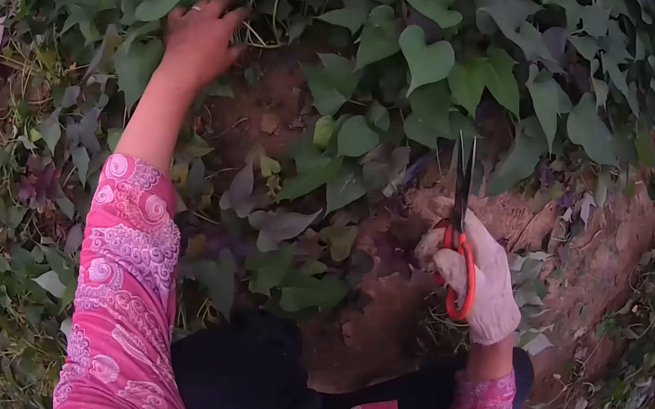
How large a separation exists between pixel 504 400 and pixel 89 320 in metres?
0.406

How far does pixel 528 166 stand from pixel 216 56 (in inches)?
17.69

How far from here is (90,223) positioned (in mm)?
219

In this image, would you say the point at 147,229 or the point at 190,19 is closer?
the point at 147,229

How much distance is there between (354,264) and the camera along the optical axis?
478mm

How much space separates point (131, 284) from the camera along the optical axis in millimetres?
195

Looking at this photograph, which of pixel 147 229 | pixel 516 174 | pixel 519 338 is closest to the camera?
pixel 147 229

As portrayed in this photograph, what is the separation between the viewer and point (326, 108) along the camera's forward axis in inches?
14.58

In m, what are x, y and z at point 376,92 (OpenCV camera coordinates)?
(0.065, -0.142, 0.373)

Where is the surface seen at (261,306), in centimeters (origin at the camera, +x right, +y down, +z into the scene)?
(-8.8, 14.3, 40.4)

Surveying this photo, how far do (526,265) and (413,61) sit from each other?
51.5 centimetres

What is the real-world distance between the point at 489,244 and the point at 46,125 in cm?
68.6

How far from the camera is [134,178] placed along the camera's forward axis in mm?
236

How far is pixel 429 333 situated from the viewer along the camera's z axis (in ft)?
1.653

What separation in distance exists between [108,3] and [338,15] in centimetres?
30.1

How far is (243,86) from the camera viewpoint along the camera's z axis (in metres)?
0.441

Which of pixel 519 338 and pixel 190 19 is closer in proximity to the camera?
pixel 190 19

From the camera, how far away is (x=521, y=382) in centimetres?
36.5

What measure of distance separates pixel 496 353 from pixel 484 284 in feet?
0.336

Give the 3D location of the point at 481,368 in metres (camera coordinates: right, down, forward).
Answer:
(0.178, 0.183, 0.276)

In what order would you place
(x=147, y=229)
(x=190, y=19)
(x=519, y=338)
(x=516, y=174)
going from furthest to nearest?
(x=519, y=338), (x=516, y=174), (x=190, y=19), (x=147, y=229)

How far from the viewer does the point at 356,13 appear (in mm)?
310
